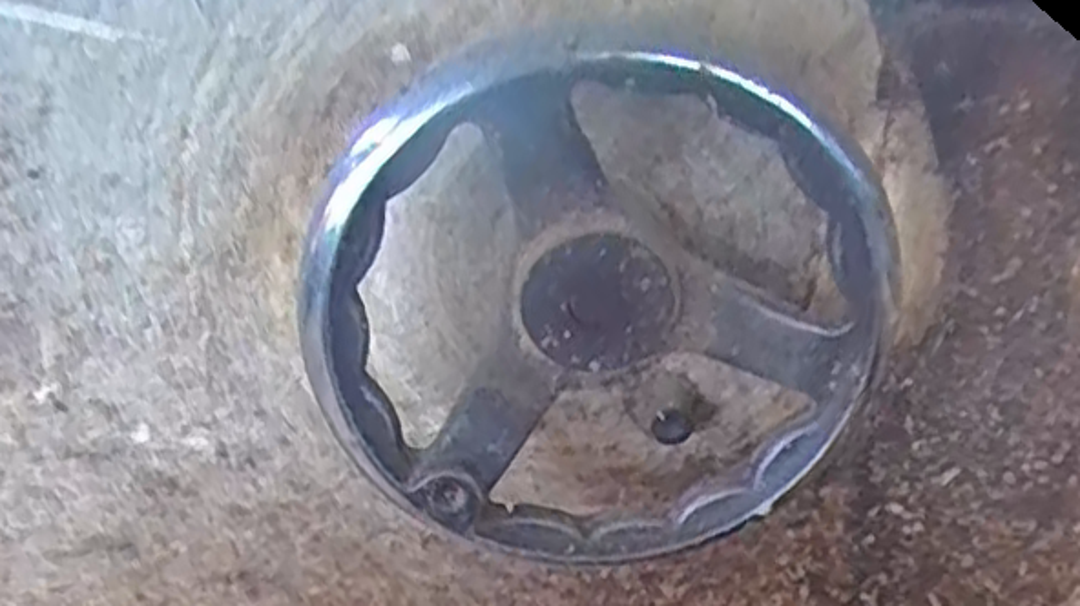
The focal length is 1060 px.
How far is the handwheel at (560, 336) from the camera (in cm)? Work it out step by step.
Edges: (298, 295), (897, 295)
Physical size ≈ 16.6 cm
Apparent size = 897 - 298 = 599 px
Depth = focal length * physical size / apparent size = 1060 * 16.6 / 599 = 29.4 cm
